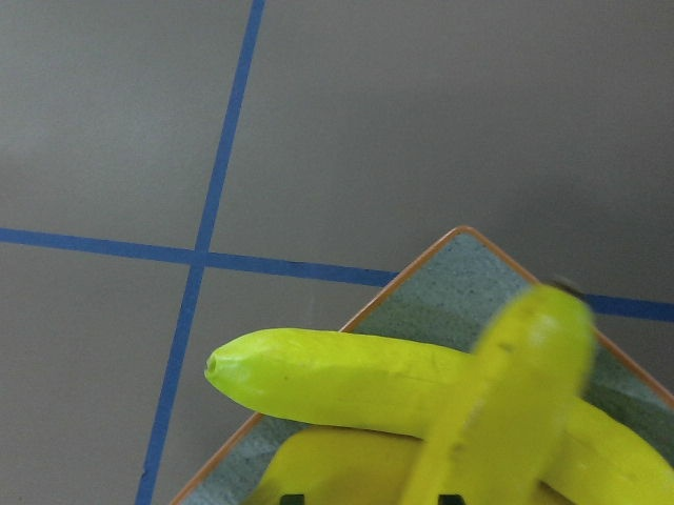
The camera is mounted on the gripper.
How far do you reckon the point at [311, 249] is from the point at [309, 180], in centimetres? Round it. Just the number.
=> 5
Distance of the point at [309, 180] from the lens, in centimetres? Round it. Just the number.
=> 33
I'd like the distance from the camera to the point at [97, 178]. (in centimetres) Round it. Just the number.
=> 36
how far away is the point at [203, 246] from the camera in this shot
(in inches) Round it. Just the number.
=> 13
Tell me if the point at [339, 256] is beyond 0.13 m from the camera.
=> Yes
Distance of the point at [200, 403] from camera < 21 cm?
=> No
